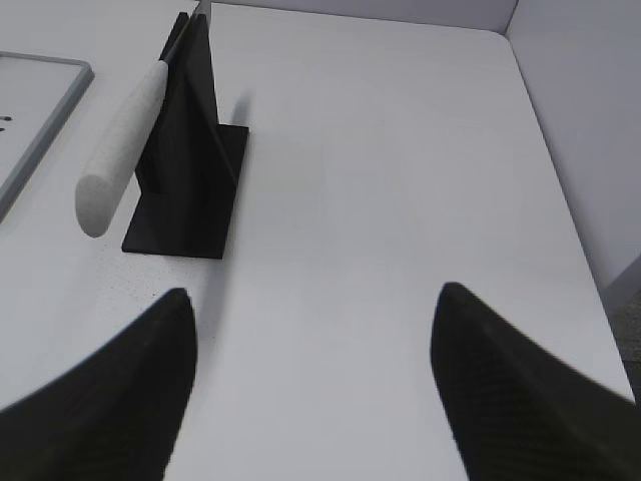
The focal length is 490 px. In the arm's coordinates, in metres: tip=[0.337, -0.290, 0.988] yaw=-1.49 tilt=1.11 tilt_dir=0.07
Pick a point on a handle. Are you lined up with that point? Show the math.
Handle: at (103, 182)
Where the gripper would land if lowered vertically: below the picture
Offset right in the picture ≈ -0.100 m
Offset up in the picture ≈ 0.113 m
Picture right, in the arm's axes = (cos(yaw), sin(yaw)) = (cos(-1.49), sin(-1.49)) = (0.081, -0.997)
Picture up, in the arm's axes = (-sin(yaw), cos(yaw)) = (0.997, 0.081)
Move = offset right × picture right + offset up × picture up = -0.100 × (0.081, -0.997) + 0.113 × (0.997, 0.081) = (0.105, 0.109) m
Target = tip + move = (0.337, -0.290) + (0.105, 0.109) = (0.442, -0.181) m
Length of the move = √(0.105² + 0.109²) = 0.151 m
Lined up (within 0.02 m)? 0.151 ≥ 0.02, so no
